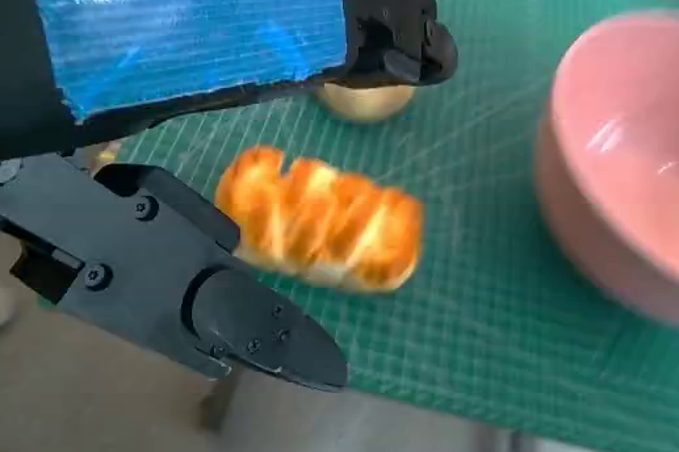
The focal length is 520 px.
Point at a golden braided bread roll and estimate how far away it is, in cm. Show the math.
Position in the image: (319, 224)
Edge pixels: (216, 192), (420, 252)
Size in pixels = sqrt((420 - 216)^2 + (252 - 192)^2) = 213 px
Physical size: about 10.3 cm
Distance = focal length * physical size / size in pixels = 520 * 10.3 / 213 = 25.1 cm
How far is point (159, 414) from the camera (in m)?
0.770
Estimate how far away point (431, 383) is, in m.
0.257
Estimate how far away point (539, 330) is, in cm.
28.1
